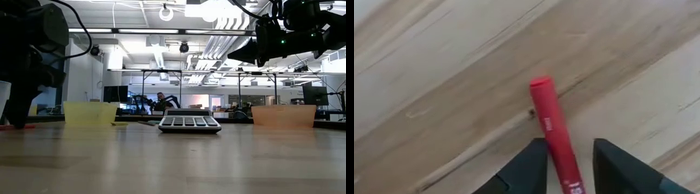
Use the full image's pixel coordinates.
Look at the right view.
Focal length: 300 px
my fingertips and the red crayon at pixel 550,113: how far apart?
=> approx. 0.023 m
